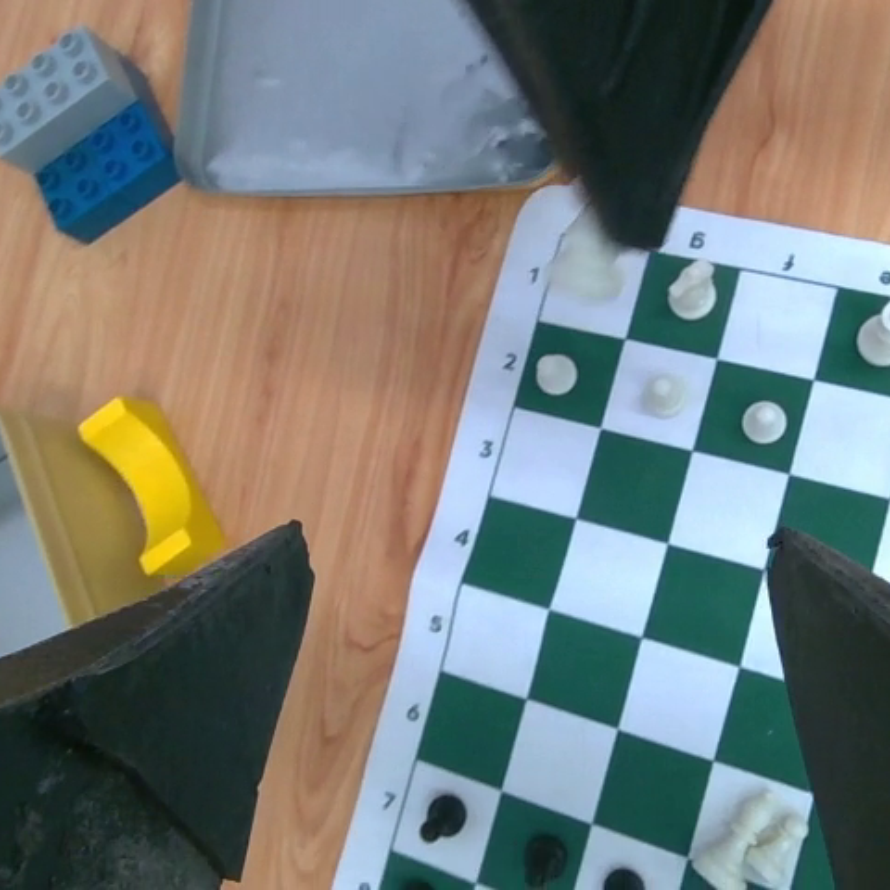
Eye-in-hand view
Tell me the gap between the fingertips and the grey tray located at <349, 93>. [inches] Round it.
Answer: Roughly 11 inches.
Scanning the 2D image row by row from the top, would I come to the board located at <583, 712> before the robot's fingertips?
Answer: No.
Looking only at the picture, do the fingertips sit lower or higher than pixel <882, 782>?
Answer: The fingertips are higher in the picture.
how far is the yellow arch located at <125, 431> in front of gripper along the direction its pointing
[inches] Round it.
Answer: Approx. 6 inches.
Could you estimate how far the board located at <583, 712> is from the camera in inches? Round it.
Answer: I'd estimate 12 inches.
